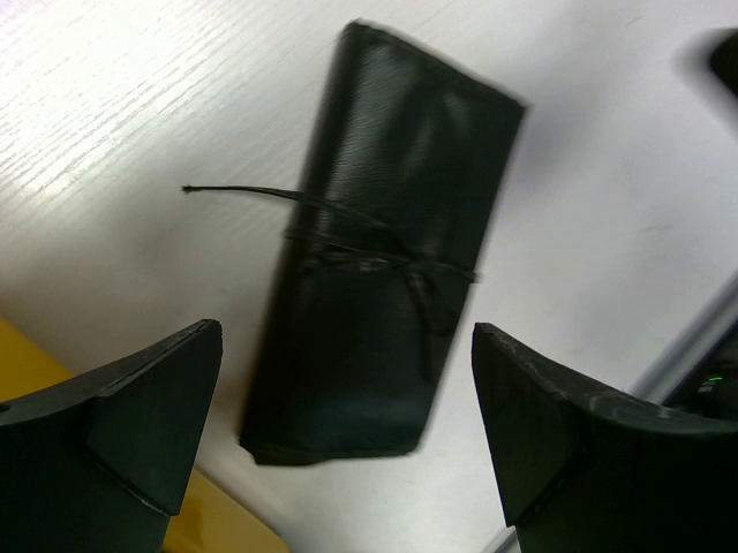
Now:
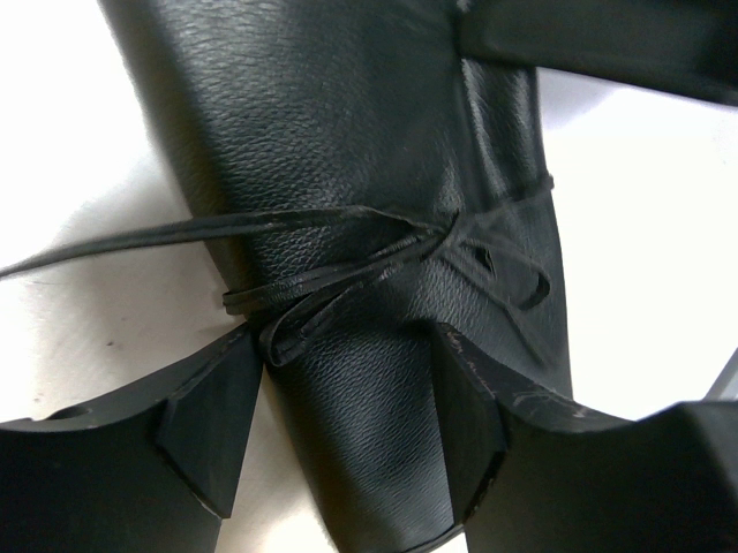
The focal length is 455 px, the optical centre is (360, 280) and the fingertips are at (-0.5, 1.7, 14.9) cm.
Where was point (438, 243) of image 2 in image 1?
[408, 263]
